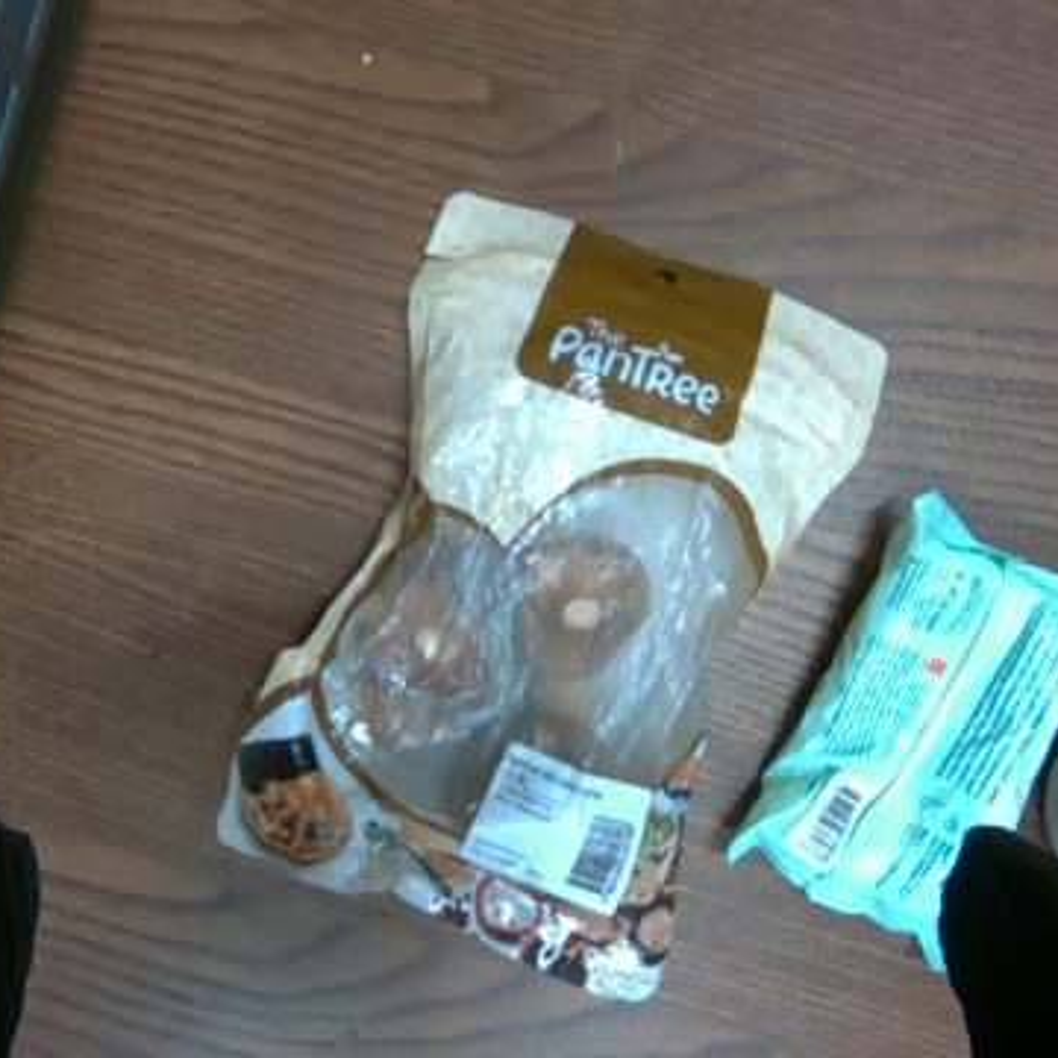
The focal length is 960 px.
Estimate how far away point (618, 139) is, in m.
0.32
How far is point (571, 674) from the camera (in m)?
0.28
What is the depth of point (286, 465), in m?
0.32
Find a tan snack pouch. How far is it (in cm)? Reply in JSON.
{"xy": [465, 768], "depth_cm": 28.2}
